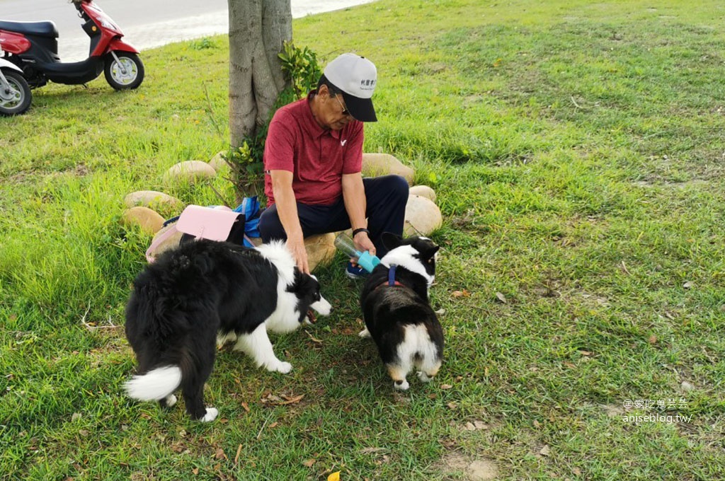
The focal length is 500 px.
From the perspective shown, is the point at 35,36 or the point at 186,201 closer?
the point at 186,201

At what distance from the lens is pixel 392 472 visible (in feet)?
7.61

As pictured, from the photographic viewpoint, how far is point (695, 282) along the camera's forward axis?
3418 millimetres

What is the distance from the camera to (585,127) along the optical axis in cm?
575

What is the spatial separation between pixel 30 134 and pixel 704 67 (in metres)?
8.81

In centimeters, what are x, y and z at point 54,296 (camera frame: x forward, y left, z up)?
(323, 197, -36)

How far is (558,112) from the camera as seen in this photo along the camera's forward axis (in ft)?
20.2

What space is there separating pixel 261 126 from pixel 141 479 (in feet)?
8.43

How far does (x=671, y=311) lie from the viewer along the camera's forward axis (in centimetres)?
320

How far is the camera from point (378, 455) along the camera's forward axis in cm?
241

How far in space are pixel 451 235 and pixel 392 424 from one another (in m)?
1.89

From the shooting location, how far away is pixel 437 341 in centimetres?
259

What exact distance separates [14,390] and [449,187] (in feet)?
11.5

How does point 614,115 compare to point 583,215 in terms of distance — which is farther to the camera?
point 614,115

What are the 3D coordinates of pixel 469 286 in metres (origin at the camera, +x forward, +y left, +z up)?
(3.55, -0.75, -0.32)

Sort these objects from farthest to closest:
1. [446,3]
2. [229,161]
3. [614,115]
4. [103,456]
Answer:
[446,3]
[614,115]
[229,161]
[103,456]

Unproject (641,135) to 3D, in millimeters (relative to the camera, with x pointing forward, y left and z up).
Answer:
(5488, -3036, 1143)

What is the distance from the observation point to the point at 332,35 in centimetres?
1016

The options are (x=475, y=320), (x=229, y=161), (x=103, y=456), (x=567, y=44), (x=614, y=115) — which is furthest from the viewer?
(x=567, y=44)

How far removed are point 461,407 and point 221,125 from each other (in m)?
4.58

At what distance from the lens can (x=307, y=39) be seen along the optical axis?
9805 millimetres

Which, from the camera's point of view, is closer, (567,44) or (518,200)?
(518,200)

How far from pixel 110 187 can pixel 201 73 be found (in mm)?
4590
